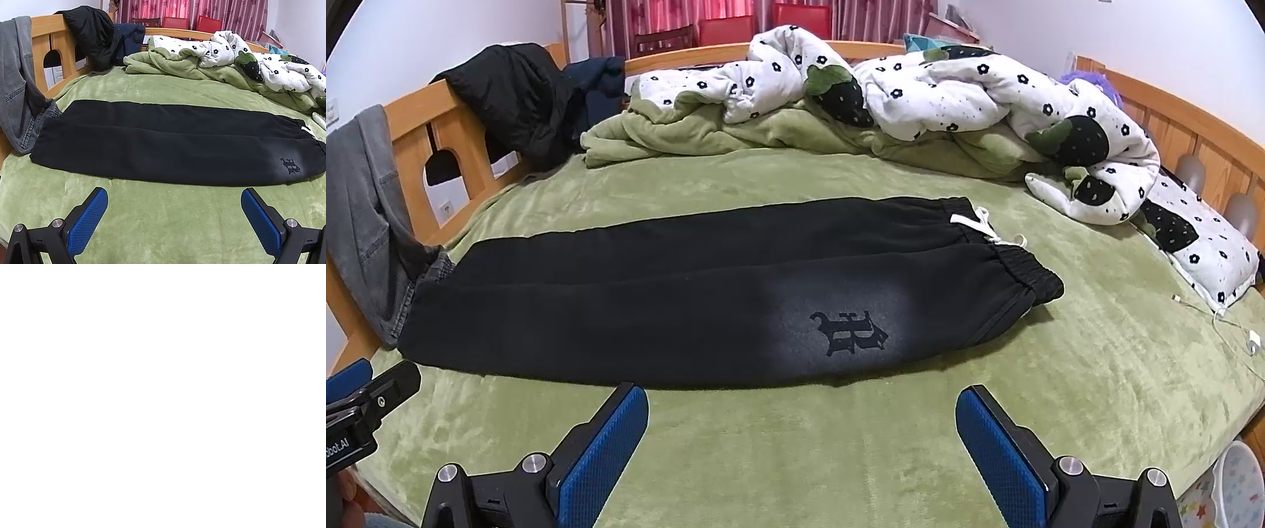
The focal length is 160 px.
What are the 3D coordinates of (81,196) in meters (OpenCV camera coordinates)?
(-0.158, 0.119, 0.262)

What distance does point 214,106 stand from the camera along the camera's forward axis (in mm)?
583

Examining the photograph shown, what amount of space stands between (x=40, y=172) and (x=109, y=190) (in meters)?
0.19

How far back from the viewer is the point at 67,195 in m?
0.26

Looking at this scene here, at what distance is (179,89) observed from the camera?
68.9cm

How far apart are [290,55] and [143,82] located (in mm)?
885

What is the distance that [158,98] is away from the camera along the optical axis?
1.982 feet

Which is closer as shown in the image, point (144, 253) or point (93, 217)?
point (93, 217)

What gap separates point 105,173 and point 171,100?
1.249 ft

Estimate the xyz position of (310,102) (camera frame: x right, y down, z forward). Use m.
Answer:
(0.802, -0.184, 0.595)

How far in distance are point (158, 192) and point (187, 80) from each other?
2.127 ft

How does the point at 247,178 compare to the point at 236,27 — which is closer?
the point at 247,178

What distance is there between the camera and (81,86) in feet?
2.26

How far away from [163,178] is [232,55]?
0.77 metres

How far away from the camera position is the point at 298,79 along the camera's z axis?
575 mm

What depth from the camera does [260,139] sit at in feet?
1.23

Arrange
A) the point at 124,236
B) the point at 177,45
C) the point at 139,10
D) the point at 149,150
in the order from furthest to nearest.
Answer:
1. the point at 139,10
2. the point at 177,45
3. the point at 149,150
4. the point at 124,236

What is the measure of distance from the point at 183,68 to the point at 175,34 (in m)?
0.38

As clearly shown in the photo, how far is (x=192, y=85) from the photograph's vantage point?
73.3cm

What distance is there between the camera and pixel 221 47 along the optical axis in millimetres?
720

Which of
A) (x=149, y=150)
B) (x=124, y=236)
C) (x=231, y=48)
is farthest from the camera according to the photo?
(x=231, y=48)

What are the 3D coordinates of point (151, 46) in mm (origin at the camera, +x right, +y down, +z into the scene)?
(-77, -533, 895)
